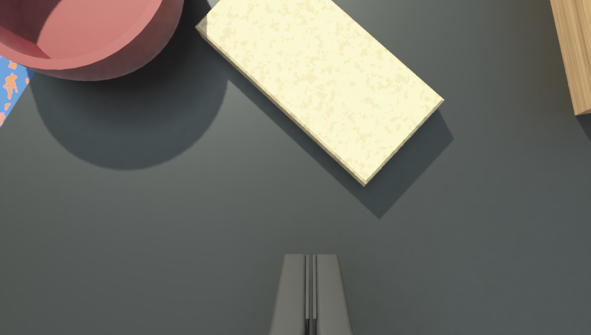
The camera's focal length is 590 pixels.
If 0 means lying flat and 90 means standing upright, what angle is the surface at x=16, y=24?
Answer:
76 degrees
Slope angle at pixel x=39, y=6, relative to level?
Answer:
0 degrees
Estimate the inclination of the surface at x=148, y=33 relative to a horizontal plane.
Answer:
88 degrees
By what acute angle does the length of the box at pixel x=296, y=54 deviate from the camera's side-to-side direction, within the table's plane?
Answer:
43 degrees
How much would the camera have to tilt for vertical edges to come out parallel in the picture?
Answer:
83 degrees
